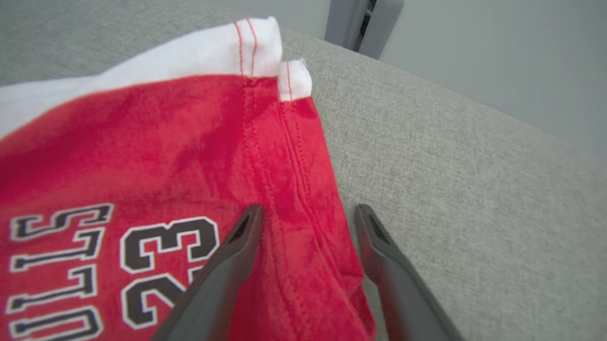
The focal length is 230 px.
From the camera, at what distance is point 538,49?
0.315m

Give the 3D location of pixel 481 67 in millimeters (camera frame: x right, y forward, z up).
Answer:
(294, 382, 168)

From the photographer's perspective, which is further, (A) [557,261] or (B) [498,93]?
(B) [498,93]

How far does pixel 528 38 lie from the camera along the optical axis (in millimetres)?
312

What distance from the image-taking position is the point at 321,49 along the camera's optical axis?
0.492 feet

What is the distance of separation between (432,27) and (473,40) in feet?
0.212

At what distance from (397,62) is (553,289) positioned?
440mm

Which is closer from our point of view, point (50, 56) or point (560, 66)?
point (50, 56)

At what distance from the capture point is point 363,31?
42.2cm

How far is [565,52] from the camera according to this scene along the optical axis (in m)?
0.300

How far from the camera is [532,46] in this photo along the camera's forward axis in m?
0.317

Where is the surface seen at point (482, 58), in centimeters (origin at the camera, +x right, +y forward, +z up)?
(28.7, 36.7, 17.8)

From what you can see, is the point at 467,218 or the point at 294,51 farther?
the point at 294,51

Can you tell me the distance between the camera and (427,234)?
4.22 inches

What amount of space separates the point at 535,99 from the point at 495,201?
16.06 inches

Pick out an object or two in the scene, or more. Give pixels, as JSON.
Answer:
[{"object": "garment", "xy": [142, 156]}]

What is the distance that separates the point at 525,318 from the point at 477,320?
25 millimetres

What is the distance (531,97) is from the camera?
1.240 feet
